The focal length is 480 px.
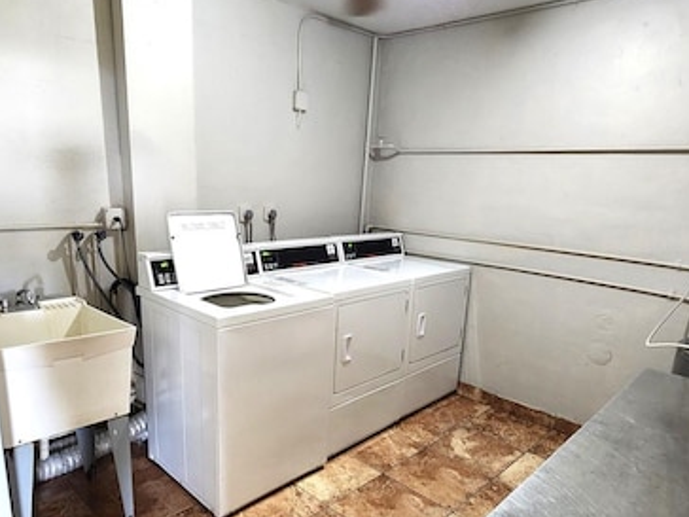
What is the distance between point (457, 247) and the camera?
10.3ft

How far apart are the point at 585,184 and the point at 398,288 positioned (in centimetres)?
114

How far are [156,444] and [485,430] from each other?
1.77m

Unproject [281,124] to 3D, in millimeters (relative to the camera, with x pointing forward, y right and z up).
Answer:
(2913, -388, 770)

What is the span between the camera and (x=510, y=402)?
2.97 metres

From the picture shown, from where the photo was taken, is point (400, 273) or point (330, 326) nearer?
point (330, 326)

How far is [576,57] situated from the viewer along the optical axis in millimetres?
2646

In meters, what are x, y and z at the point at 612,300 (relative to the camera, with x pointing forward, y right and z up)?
(2.59, 1.39, -0.24)

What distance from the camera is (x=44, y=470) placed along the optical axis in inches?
74.5

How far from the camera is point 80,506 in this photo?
1834 mm

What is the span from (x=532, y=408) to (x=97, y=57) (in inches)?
116

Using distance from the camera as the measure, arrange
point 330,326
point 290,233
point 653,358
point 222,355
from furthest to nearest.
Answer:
point 290,233, point 653,358, point 330,326, point 222,355

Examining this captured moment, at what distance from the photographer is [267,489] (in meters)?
1.95

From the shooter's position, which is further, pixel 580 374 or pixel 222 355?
pixel 580 374

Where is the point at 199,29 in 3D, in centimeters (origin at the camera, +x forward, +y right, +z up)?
(247, -73, 111)

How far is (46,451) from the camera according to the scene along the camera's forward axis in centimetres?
196

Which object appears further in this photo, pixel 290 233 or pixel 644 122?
pixel 290 233

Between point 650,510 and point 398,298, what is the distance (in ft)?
5.54

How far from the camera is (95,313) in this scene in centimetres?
190

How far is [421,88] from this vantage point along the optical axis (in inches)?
127

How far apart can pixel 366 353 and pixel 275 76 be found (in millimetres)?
1656

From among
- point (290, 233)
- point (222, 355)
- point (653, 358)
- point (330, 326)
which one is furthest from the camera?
point (290, 233)

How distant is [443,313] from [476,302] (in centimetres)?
32
